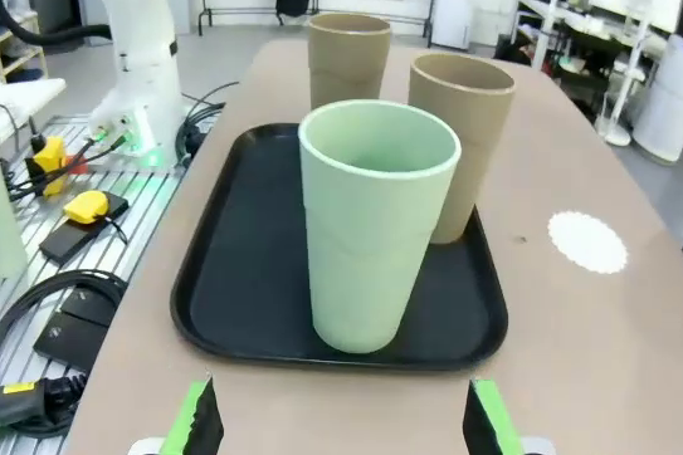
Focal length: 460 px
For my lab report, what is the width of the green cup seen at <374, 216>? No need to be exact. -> approx. 7cm
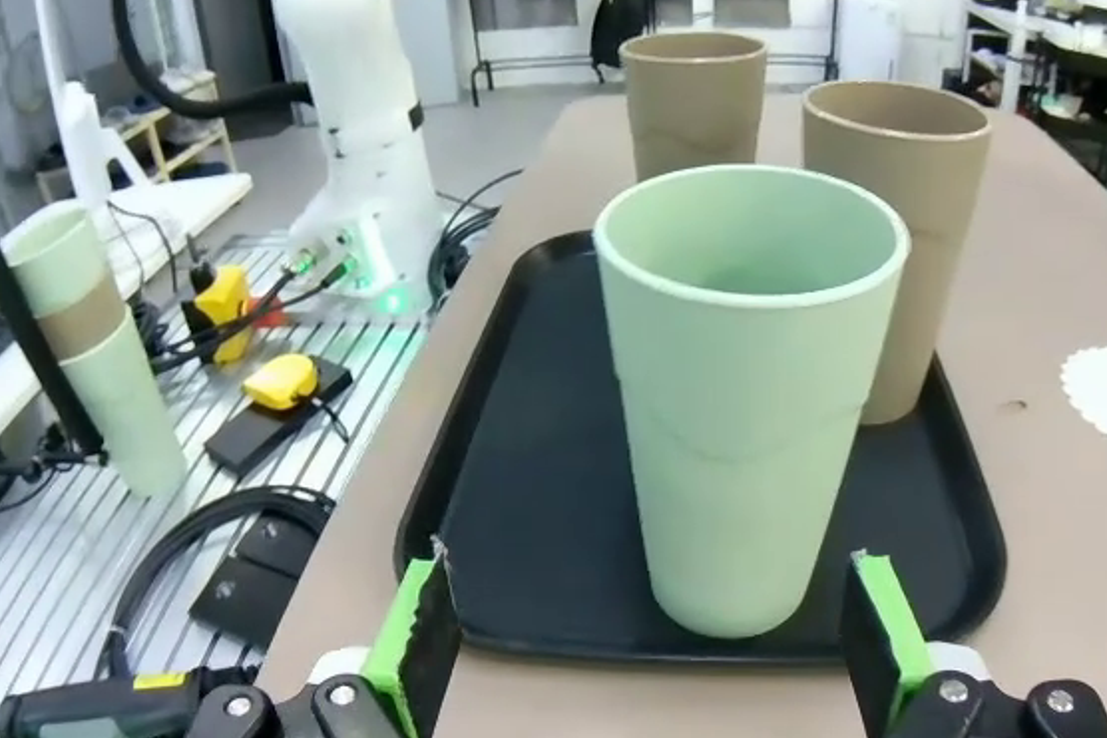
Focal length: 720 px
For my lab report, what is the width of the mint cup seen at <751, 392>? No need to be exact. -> approx. 7cm
